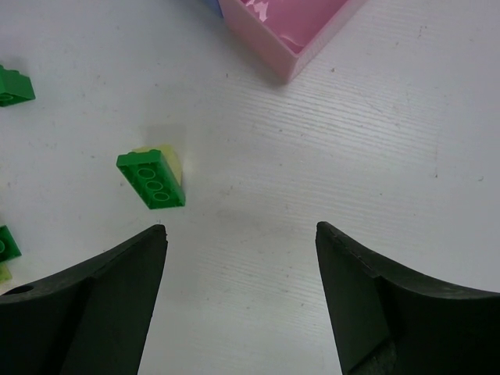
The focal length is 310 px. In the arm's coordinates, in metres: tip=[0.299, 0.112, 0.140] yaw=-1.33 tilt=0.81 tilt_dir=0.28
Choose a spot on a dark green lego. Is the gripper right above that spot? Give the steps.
Dark green lego: pixel (16, 89)
Going straight down, the gripper lands at: (251, 203)
Offset right in the picture ≈ -0.188 m
Offset up in the picture ≈ 0.097 m
Picture right, in the arm's axes = (cos(yaw), sin(yaw)) = (cos(-1.33), sin(-1.33)) = (0.238, -0.971)
Picture up, in the arm's axes = (-sin(yaw), cos(yaw)) = (0.971, 0.238)
Move = offset right × picture right + offset up × picture up = -0.188 × (0.238, -0.971) + 0.097 × (0.971, 0.238) = (0.049, 0.206) m
New position = tip + move = (0.299, 0.112) + (0.049, 0.206) = (0.348, 0.318) m
Length of the move = √(0.049² + 0.206²) = 0.212 m
Lined up (within 0.02 m)? 0.212 ≥ 0.02, so no
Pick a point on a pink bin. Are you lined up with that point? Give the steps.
Pink bin: pixel (287, 31)
Going straight down, the gripper lands at: (251, 203)
Offset right in the picture ≈ 0.030 m
Offset up in the picture ≈ 0.140 m
Picture right, in the arm's axes = (cos(yaw), sin(yaw)) = (cos(-1.33), sin(-1.33)) = (0.238, -0.971)
Picture up, in the arm's axes = (-sin(yaw), cos(yaw)) = (0.971, 0.238)
Move = offset right × picture right + offset up × picture up = 0.030 × (0.238, -0.971) + 0.140 × (0.971, 0.238) = (0.143, 0.004) m
New position = tip + move = (0.299, 0.112) + (0.143, 0.004) = (0.442, 0.116) m
Length of the move = √(0.143² + 0.004²) = 0.143 m
Lined up (within 0.02 m)? 0.143 ≥ 0.02, so no
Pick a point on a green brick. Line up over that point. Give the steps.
Green brick: pixel (148, 172)
Going straight down, the gripper lands at: (251, 203)
Offset right in the picture ≈ -0.075 m
Offset up in the picture ≈ 0.028 m
Picture right, in the arm's axes = (cos(yaw), sin(yaw)) = (cos(-1.33), sin(-1.33)) = (0.238, -0.971)
Picture up, in the arm's axes = (-sin(yaw), cos(yaw)) = (0.971, 0.238)
Move = offset right × picture right + offset up × picture up = -0.075 × (0.238, -0.971) + 0.028 × (0.971, 0.238) = (0.009, 0.079) m
New position = tip + move = (0.299, 0.112) + (0.009, 0.079) = (0.308, 0.191) m
Length of the move = √(0.009² + 0.079²) = 0.080 m
Already lined up (within 0.02 m)? 0.080 ≥ 0.02, so no
